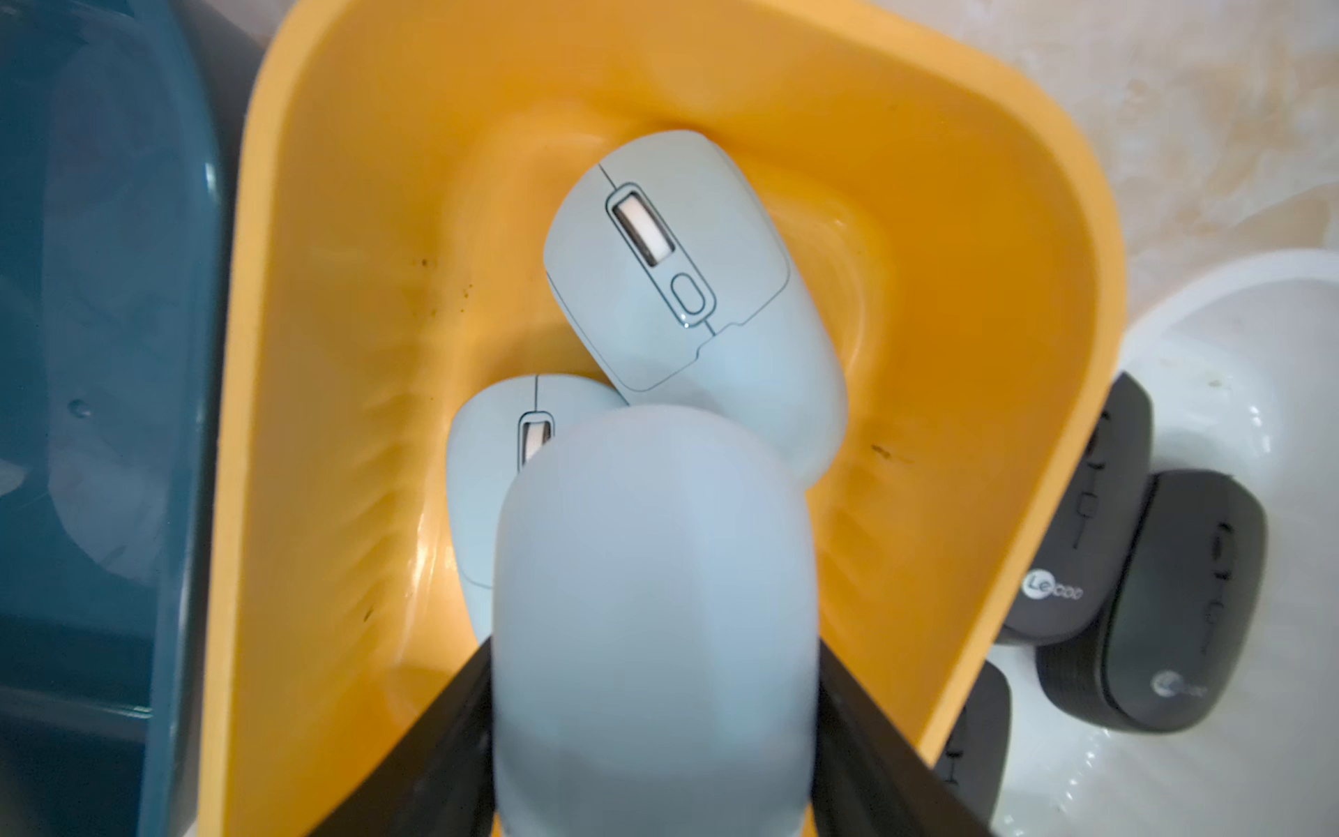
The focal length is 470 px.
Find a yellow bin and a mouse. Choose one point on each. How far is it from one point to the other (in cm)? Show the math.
Yellow bin: at (434, 114), depth ≈ 11.0 cm
Mouse: at (676, 283), depth ≈ 11.0 cm
Offset across the image ≈ 6.7 cm
Depth offset = 11.0 − 11.0 = 0.0 cm
Distance = √(offset across the image² + depth offset²) = √(6.7² + 0.0²) = 6.7 cm
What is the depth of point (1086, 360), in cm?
9.1
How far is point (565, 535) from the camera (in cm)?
7.1
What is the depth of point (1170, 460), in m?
0.171
